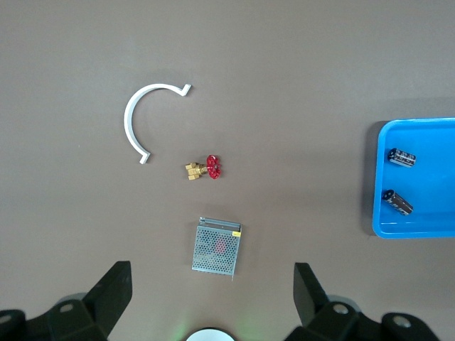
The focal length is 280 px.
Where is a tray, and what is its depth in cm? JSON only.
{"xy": [425, 185], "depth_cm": 61.9}
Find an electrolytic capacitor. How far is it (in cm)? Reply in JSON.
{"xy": [391, 195], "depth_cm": 60.1}
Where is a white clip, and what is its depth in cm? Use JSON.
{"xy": [182, 91], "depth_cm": 57.4}
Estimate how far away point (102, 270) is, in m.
0.687
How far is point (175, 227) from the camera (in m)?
0.659
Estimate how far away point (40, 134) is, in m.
0.622
